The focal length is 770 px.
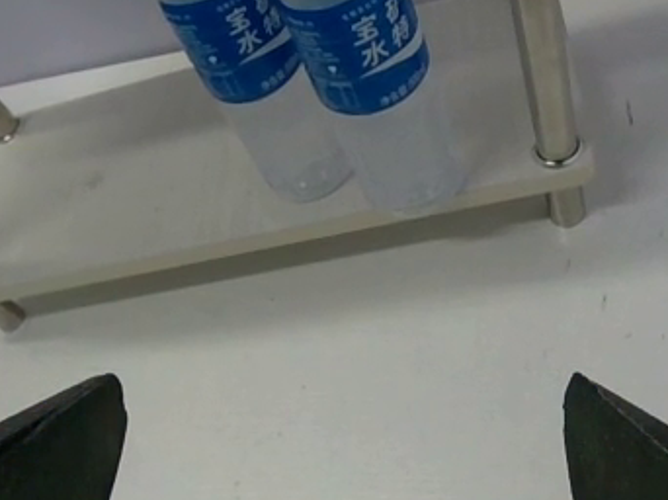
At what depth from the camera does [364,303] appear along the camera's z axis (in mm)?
540

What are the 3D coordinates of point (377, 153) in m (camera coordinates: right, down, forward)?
(0.026, -0.055, 0.446)

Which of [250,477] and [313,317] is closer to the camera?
[250,477]

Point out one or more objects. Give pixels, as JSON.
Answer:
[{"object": "water bottle", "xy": [239, 43]}]

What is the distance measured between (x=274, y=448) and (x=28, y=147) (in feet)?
1.175

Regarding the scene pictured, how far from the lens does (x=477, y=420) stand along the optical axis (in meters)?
0.461

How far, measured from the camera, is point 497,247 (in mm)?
530

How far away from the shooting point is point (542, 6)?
0.386 metres

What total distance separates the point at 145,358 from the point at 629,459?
1.680ft

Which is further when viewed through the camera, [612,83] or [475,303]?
[612,83]

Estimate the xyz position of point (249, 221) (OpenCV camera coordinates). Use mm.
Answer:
(-58, -19, 534)

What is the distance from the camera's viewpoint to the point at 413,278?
53.8 cm

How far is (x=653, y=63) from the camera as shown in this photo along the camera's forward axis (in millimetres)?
578

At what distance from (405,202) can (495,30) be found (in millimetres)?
168

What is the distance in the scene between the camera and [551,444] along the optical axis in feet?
1.431

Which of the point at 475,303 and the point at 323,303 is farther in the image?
the point at 323,303

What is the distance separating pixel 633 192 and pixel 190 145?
1.077ft

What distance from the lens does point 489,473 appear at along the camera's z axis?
43.9 centimetres
